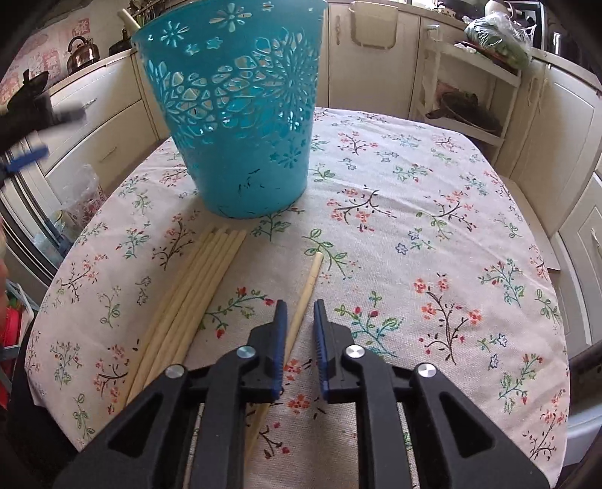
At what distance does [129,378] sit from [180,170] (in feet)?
0.73

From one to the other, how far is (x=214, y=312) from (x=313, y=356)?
6.4 centimetres

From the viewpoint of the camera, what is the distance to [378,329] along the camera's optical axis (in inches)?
4.70

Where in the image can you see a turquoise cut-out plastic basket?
[240,112]

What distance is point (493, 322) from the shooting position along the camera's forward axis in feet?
0.36

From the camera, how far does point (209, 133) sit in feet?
0.38

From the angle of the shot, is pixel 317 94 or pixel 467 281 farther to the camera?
pixel 317 94

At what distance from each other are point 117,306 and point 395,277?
0.20 metres

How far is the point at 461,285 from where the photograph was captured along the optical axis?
0.13m

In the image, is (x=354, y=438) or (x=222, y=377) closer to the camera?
(x=222, y=377)

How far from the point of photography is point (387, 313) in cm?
12.5

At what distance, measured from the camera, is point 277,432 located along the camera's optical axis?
8.6 centimetres

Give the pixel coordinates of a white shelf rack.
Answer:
[470,75]

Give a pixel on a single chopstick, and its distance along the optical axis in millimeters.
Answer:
(307, 289), 137 millimeters

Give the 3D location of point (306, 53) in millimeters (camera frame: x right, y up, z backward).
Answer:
(3, 114, -96)

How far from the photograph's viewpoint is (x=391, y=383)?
60mm

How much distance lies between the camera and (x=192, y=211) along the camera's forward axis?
0.612ft

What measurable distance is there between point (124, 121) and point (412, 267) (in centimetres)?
150.5

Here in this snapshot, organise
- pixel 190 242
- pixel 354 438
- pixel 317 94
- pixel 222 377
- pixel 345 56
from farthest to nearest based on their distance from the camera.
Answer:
pixel 317 94 > pixel 345 56 > pixel 190 242 > pixel 354 438 > pixel 222 377

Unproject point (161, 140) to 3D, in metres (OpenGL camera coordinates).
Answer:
(-0.919, 0.731, -1.189)

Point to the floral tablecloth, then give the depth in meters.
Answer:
(414,233), 0.162 meters
